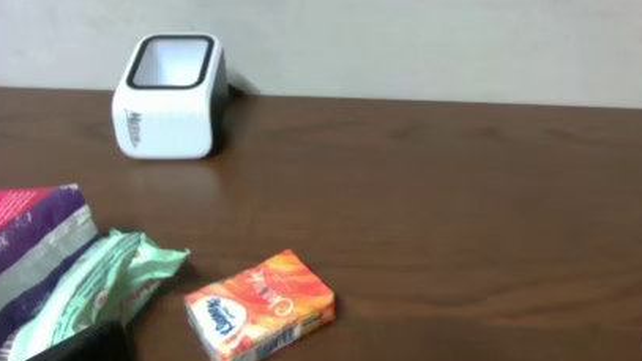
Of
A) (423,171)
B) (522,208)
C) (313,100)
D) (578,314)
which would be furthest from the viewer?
(313,100)

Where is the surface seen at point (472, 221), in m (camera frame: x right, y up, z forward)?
(0.121, -0.033, 0.397)

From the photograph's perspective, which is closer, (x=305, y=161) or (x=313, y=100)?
(x=305, y=161)

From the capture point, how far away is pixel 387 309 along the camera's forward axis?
0.321 metres

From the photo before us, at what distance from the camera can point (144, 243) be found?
31.7 cm

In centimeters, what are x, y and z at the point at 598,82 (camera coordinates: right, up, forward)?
(32.3, 11.4, 56.0)

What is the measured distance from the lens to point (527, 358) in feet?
0.924

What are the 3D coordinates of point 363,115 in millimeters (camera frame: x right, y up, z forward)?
(49, 72, 572)

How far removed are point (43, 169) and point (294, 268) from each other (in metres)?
0.300

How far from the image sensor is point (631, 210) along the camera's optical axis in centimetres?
39.6

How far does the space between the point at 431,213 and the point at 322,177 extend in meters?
0.108

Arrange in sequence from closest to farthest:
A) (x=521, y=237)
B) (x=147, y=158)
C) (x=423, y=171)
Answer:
(x=521, y=237), (x=423, y=171), (x=147, y=158)

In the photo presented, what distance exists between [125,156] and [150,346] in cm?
24.9

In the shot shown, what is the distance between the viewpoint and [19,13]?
0.626m

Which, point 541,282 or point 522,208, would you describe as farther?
point 522,208

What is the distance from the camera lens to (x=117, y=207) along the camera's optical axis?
0.437 meters

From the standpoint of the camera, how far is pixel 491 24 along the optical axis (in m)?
0.547

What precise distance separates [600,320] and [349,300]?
159 millimetres

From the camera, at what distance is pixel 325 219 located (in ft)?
1.336

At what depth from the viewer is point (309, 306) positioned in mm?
295

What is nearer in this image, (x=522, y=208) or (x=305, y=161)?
(x=522, y=208)

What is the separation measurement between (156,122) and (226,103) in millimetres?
139

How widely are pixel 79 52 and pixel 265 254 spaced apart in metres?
0.416
